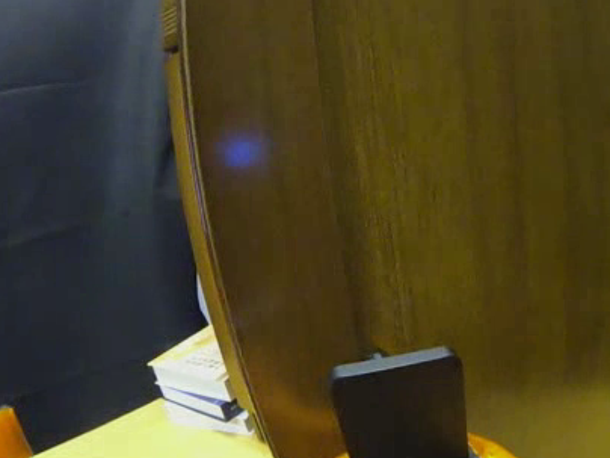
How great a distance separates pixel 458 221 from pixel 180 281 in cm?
109.8

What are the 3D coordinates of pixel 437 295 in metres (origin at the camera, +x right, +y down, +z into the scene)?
(0.045, 0.026, 0.160)

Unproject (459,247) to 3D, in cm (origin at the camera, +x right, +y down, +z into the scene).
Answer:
(5.3, 0.7, 16.0)

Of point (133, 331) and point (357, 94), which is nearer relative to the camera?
point (357, 94)

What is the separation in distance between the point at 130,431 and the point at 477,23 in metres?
0.815

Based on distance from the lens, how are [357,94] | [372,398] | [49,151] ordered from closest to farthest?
[372,398] < [357,94] < [49,151]

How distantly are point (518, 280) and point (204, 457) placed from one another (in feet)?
2.041

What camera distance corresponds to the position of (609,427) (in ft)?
0.670

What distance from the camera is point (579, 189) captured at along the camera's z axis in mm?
169

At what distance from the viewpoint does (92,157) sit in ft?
3.522

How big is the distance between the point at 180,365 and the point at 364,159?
666 millimetres

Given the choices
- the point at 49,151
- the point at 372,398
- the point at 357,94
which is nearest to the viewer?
the point at 372,398

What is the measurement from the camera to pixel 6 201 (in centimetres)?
98.7

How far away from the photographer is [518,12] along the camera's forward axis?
0.147 m

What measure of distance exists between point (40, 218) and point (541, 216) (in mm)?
1129

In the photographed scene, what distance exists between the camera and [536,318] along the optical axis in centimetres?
17.6

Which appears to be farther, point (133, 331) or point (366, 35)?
point (133, 331)

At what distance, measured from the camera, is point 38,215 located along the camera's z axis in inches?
40.44

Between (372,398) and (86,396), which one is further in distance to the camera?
(86,396)

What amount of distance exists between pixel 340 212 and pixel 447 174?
1.61 inches

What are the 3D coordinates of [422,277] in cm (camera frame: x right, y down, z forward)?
(3.9, 1.8, 15.7)

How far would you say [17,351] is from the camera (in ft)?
3.236

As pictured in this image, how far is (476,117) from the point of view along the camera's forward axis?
0.153 meters
